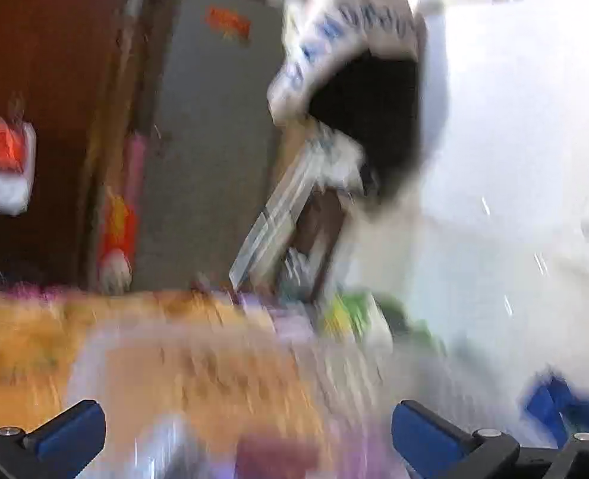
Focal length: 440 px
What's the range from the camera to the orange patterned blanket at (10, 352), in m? 0.827 m or so.
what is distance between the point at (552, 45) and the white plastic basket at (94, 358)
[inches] Around 43.9 in, point to point.
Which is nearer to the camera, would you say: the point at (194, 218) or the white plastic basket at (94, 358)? The white plastic basket at (94, 358), it seems.
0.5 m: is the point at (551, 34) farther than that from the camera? yes
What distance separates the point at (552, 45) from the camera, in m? Estimated at 0.859 m.
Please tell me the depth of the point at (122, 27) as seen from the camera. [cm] Somewhere near 233.3 cm.
